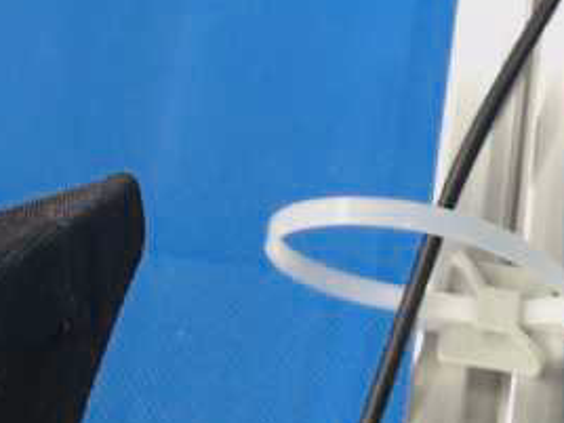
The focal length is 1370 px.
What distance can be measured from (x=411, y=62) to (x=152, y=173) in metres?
0.063

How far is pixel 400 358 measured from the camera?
0.260 meters

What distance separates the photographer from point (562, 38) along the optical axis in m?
0.278

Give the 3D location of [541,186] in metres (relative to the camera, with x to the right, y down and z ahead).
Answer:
(0.051, -0.005, 0.265)

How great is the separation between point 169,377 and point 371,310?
0.044m

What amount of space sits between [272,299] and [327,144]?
0.038 m

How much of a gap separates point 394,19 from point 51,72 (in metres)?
0.079

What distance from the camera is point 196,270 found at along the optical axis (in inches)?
11.58

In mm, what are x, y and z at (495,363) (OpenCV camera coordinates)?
(39, 28, 248)

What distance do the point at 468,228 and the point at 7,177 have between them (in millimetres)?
129

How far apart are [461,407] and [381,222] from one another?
5.6 cm

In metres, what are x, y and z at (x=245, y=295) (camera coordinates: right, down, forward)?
(-0.008, 0.018, 0.291)

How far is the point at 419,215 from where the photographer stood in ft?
0.692

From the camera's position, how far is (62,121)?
31.1cm

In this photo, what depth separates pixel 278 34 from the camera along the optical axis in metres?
0.315

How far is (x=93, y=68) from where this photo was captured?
1.034 feet

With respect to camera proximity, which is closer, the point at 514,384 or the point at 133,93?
the point at 514,384

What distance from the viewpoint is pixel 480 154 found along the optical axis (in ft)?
0.880

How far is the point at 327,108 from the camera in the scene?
306 millimetres

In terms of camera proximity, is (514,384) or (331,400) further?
(331,400)
